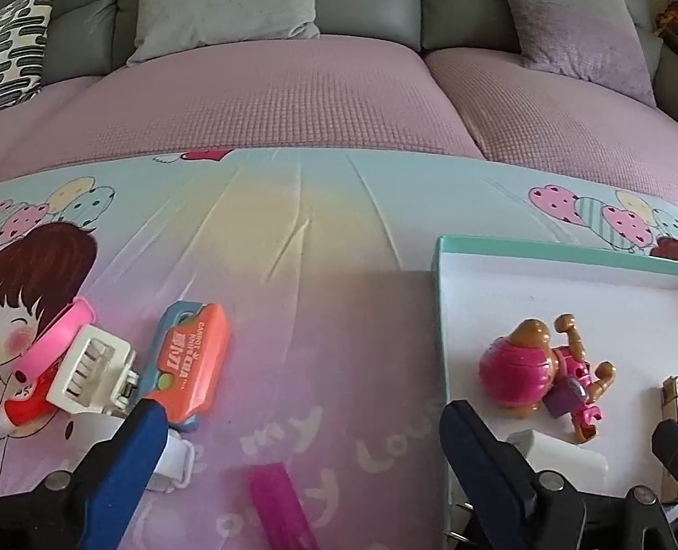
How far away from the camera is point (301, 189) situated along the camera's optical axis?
0.950 ft

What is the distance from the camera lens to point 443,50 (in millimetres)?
733

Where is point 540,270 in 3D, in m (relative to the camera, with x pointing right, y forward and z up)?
(0.134, 0.223, 0.005)

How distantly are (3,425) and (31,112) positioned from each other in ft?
2.67

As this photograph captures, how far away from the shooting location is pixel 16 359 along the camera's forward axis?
0.606 feet

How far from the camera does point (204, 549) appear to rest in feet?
0.42

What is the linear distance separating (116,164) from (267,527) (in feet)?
1.22

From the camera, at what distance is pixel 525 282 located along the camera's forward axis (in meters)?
0.23

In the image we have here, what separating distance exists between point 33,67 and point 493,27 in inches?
44.94

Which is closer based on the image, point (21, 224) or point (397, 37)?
point (21, 224)

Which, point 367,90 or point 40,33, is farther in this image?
point 40,33

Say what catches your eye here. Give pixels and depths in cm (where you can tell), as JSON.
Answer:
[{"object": "pink band", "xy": [60, 341]}, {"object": "magenta lighter", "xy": [297, 536], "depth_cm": 13.2}, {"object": "orange toy", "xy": [194, 365], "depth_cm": 17.3}]

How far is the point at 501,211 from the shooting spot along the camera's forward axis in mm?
279

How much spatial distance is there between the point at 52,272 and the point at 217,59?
0.48 meters

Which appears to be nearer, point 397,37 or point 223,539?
point 223,539

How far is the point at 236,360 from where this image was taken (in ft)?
0.64

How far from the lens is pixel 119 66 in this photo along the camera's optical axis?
2.493 ft

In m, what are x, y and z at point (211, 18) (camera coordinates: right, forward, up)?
(-0.233, 0.582, 0.515)
